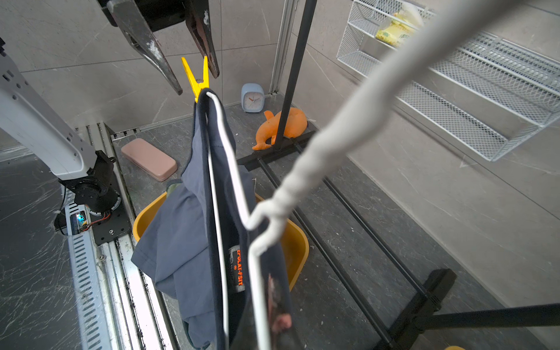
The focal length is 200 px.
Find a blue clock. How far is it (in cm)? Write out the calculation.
Location: (251, 90)
Edges: (241, 97), (264, 97)
Apparent span = 264 - 241 = 23 px
True span ~ 9.1 cm
Distance from the camera = focal length * true span / apparent span = 200 * 9.1 / 23 = 79.1 cm
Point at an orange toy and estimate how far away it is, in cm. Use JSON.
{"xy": [296, 125], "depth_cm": 70.5}
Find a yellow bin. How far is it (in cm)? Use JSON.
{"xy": [294, 242], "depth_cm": 48.6}
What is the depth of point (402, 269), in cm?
52.4
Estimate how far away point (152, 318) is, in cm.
39.6
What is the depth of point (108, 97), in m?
0.622
